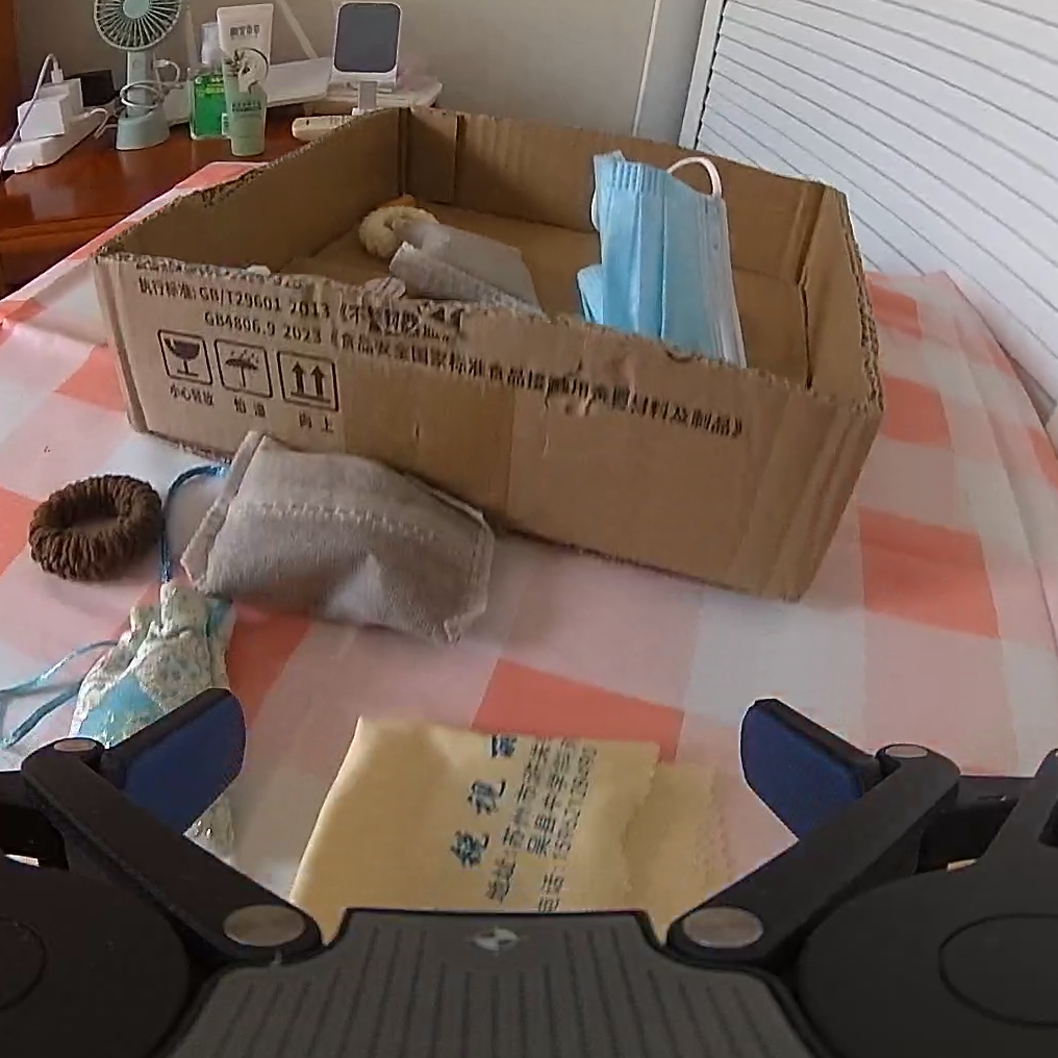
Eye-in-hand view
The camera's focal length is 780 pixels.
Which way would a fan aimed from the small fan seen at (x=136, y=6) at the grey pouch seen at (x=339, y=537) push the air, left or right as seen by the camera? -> right
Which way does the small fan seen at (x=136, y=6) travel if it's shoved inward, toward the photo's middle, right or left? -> right
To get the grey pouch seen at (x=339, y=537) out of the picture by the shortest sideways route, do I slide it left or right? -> left
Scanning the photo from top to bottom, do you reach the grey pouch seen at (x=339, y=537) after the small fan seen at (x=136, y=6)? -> yes
